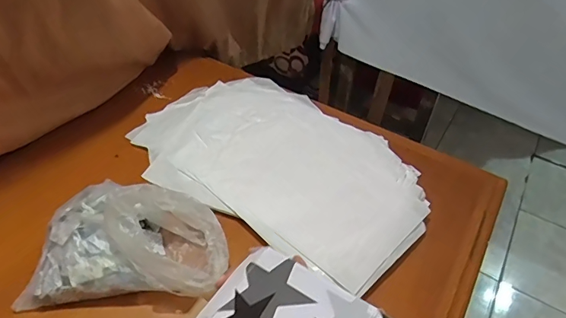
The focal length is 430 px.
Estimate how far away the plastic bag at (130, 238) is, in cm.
59.7
